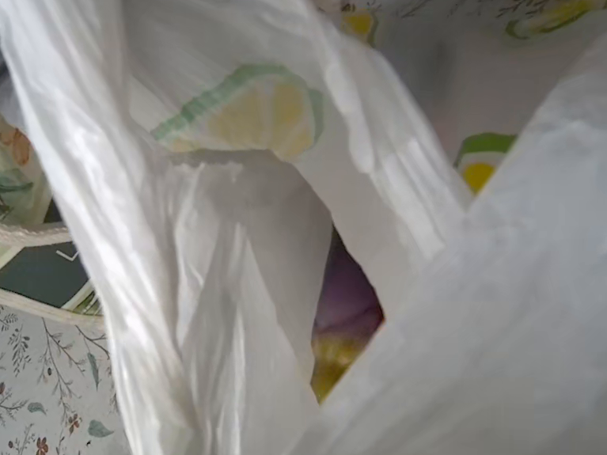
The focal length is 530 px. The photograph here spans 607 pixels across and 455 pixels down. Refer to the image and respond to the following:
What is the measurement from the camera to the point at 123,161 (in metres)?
0.08

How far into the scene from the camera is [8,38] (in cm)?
7.9

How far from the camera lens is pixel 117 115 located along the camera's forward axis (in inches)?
3.18

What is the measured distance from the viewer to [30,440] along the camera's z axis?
1.428 feet

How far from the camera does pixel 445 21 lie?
1.201 ft

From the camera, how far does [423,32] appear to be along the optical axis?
14.65 inches
